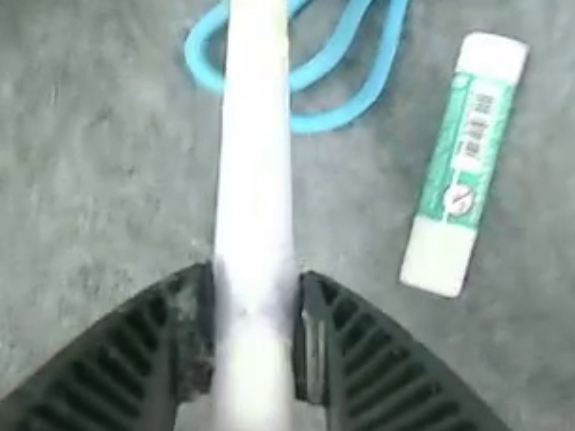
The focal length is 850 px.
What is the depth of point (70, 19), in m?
0.255
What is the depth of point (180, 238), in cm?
26.4
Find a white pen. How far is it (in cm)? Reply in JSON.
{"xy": [255, 164], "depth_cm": 15.4}
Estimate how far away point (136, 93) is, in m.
0.259
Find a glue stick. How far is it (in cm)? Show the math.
Position in the image: (460, 164)
Edge pixels: (427, 289), (498, 36)
Apparent span = √((498 - 427)² + (289 - 36)²) = 263 px
Real span ≈ 8.3 cm
Depth = focal length · real span / apparent span = 850 · 8.3 / 263 = 26.8 cm
